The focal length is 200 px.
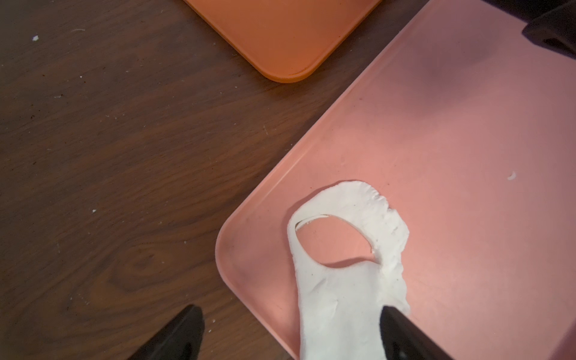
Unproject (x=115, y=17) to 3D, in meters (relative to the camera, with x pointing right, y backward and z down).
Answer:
(-0.174, -0.202, -0.157)

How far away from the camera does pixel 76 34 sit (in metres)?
0.20

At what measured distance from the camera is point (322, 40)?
19.5 cm

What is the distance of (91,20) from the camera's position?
0.20m

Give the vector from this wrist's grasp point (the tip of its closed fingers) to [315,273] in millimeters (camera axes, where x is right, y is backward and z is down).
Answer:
(22, -69, 18)

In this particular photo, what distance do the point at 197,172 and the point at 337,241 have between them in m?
0.14

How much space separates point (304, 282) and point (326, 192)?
72 millimetres

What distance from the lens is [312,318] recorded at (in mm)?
157

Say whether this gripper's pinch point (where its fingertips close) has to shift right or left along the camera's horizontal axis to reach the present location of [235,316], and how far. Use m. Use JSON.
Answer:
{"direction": "left", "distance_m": 0.044}

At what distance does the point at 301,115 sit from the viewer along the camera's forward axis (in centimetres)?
18.8

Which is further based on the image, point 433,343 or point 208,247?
point 208,247

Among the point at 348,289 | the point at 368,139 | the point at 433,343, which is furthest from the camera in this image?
the point at 368,139

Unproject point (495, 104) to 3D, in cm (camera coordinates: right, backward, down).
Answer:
(19.5, -19.0, -7.1)

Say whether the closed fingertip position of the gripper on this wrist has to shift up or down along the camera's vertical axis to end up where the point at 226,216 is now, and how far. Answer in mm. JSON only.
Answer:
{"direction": "up", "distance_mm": 24}

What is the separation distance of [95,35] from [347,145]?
26.8 cm

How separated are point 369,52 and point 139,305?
29.6cm

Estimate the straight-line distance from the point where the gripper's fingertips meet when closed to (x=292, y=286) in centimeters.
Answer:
7.8

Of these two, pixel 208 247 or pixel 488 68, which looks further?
pixel 488 68

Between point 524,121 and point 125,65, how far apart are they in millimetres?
382

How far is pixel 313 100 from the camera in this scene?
0.624 ft

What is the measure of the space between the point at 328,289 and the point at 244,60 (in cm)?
20.8

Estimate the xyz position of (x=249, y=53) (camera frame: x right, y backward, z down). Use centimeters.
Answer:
(-3.7, -19.3, -11.7)

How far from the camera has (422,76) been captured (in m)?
0.19

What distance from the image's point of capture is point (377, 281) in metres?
0.16

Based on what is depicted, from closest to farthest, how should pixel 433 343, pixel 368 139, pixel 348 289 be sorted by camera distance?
pixel 433 343 < pixel 348 289 < pixel 368 139

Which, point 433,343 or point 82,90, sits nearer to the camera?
point 433,343

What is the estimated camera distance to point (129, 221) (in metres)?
0.17
